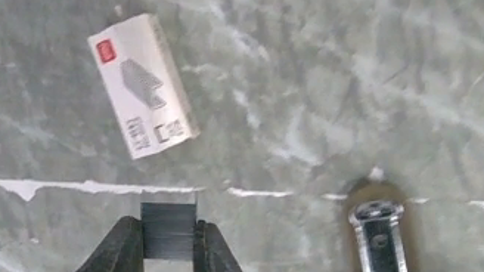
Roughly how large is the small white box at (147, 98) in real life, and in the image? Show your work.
True size ~ 5.4 cm
Opposite edges: (119, 22), (166, 148)
Size in pixels = sqrt((166 - 119)**2 + (148 - 22)**2) = 134 px
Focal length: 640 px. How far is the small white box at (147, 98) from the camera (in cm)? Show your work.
Depth = focal length * true size / size in pixels = 640 * 5.4 / 134 = 25.8 cm
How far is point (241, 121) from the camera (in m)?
0.273
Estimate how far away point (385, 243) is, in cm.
25.3
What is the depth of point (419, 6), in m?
0.247
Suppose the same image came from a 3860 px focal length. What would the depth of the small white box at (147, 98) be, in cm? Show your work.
Depth = focal length * true size / size in pixels = 3860 * 5.4 / 134 = 155.6 cm
